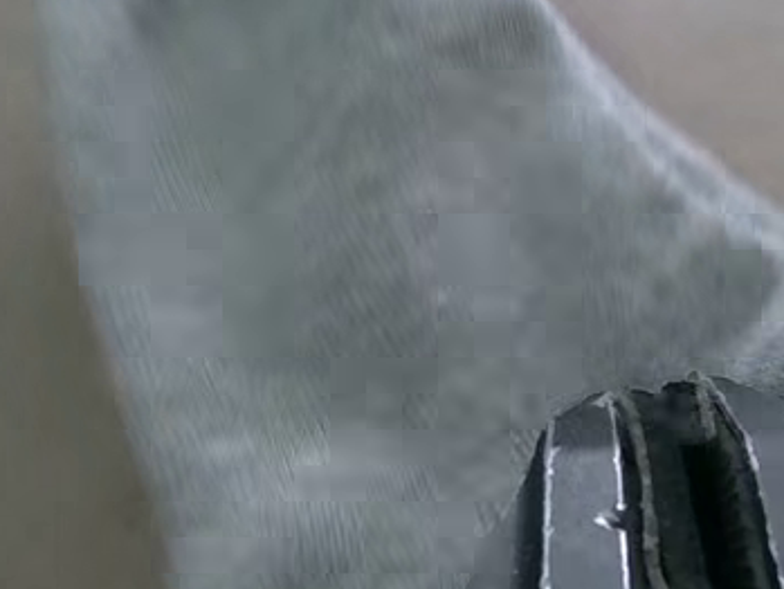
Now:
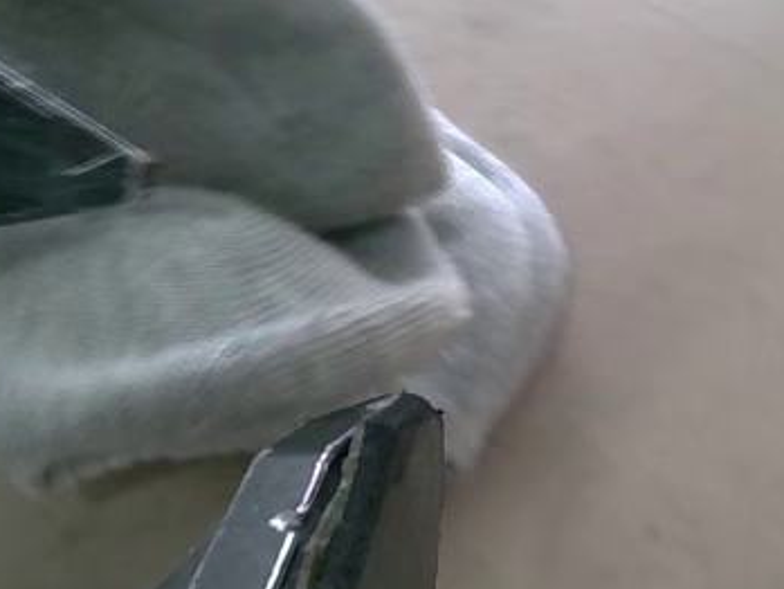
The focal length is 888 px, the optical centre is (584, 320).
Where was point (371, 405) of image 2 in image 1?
on the gripper
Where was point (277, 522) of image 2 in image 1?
on the gripper
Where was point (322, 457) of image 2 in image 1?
on the gripper
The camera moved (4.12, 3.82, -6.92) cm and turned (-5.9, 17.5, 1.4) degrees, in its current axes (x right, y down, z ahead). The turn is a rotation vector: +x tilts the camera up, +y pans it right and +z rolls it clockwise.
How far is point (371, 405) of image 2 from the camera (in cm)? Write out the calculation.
Same point in image 1: it moves with the camera, so can't triangulate
Estimated depth ≈ 8.8 cm
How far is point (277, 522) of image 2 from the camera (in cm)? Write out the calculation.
Same point in image 1: it moves with the camera, so can't triangulate
Estimated depth ≈ 6.8 cm
